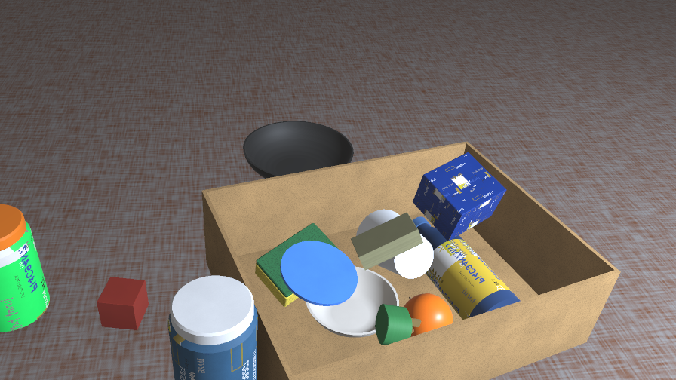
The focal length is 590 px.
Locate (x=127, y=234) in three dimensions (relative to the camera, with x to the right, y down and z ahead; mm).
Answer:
(-296, 62, 830)

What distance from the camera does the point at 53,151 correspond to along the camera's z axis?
98.2 cm

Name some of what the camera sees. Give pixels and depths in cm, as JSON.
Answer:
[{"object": "jar", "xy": [213, 330], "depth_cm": 51.0}, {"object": "cube", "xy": [123, 303], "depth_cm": 67.0}, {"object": "charger", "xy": [394, 324], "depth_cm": 63.0}, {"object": "bowl", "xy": [295, 148], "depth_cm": 103.6}]

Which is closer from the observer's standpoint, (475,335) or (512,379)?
(475,335)

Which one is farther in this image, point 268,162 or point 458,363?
point 268,162

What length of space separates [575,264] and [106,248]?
2.007ft

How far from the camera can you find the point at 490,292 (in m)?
0.694

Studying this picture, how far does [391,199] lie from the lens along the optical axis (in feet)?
2.873

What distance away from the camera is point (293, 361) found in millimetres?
671

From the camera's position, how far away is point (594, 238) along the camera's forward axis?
0.910 metres

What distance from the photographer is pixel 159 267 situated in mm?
781

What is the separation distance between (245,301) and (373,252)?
0.196 m

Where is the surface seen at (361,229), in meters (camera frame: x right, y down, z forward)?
(0.031, 0.053, 0.789)

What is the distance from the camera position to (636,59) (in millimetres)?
1557

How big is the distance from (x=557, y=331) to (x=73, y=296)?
58.3 centimetres

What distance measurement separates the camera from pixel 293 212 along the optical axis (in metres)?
0.806

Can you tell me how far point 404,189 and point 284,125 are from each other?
10.86 inches

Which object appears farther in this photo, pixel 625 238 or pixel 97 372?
pixel 625 238
